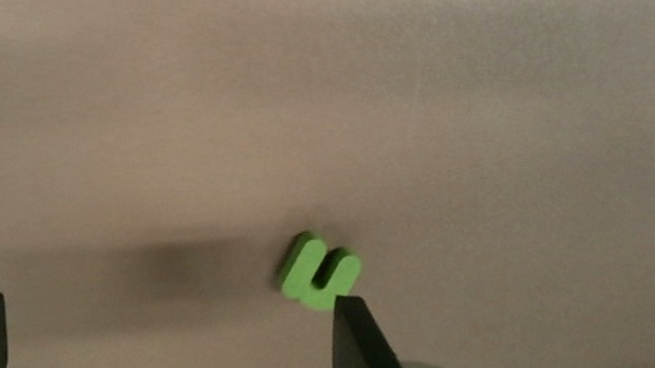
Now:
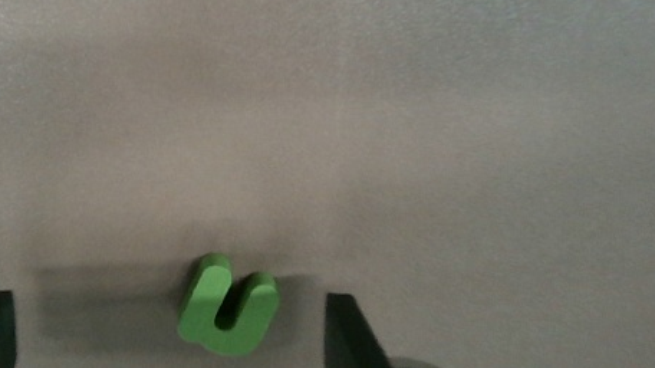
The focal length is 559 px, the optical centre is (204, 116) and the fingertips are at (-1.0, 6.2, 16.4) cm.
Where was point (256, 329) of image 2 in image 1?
[342, 290]
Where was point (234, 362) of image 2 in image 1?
[324, 315]
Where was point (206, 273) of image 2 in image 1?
[306, 245]
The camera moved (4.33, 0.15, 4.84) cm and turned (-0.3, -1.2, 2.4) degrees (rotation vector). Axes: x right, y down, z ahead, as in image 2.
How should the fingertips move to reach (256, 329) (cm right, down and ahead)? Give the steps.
Match in image 1: (342, 290)
Lens distortion: small
Without the rotation = (342, 290) rotated by (0.3, 1.2, -2.4) degrees = (361, 282)
Disparity in x = 361 - 256 = 105 px
Pixels from centre = 361 - 204 = 157 px
Depth = (focal length · move right - pixels from centre · move ahead) / disparity = (559 · 4.33 - 157 · 4.84) / 105 = (2420.47 - 759.88) / 105 = 1660.59 / 105 = 15.8 cm
Right of the camera = (x - centre x) · depth / focal length = (256 - 204) · 15.8 / 559 = 1.5 cm
Down from the camera = (y - centre y) · depth / focal length = (329 - 116) · 15.8 / 559 = 6.0 cm
Offset = (right, down, depth) - fingertips = (1.5, 6.0, 15.8) - (-1.0, 6.2, 16.4) = (2.5, -0.2, -0.6) cm
Is that point where the fingertips would close? maybe
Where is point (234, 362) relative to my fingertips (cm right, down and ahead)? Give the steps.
Match in image 1: (324, 315)
Lens distortion: small
Without the rotation = (324, 315) rotated by (0.3, 1.2, -2.4) degrees = (344, 307)
Disparity in x = 344 - 234 = 110 px
Pixels from centre = 344 - 204 = 140 px
Depth = (focal length · move right - pixels from centre · move ahead) / disparity = (559 · 4.33 - 140 · 4.84) / 110 = (2420.47 - 677.6) / 110 = 1742.87 / 110 = 15.8 cm
Right of the camera = (x - centre x) · depth / focal length = (234 - 204) · 15.8 / 559 = 0.8 cm
Down from the camera = (y - centre y) · depth / focal length = (362 - 116) · 15.8 / 559 = 7.0 cm
Offset = (right, down, depth) - fingertips = (0.8, 7.0, 15.8) - (-1.0, 6.2, 16.4) = (1.8, 0.8, -0.6) cm
Is that point where the fingertips would close? yes
